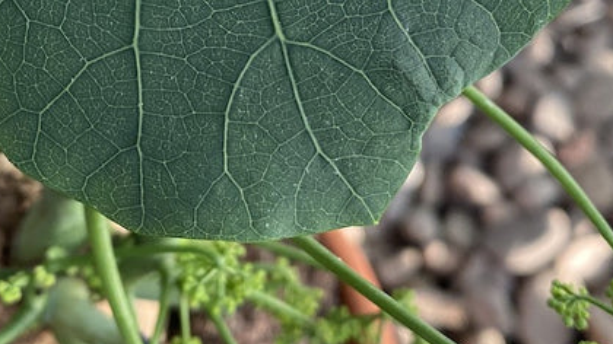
**What's the z-distance of the white pebble at pixel x=530, y=241 from the camera?**
45.7 cm

**Please report the distance between the lens and the point at x=240, y=134.**
23.7 cm

**Please tell me the depth of the point at x=305, y=196 as seen from the camera.**
23.7 cm

**How far is the point at x=343, y=79 from me, looking through this camera?**
23.8 cm

**What's the distance between the point at x=305, y=196 and the white pebble at pixel x=530, y=241?**
23.2 cm

**Find the distance between the point at x=241, y=37 and the point at x=343, y=79.**
1.5 cm

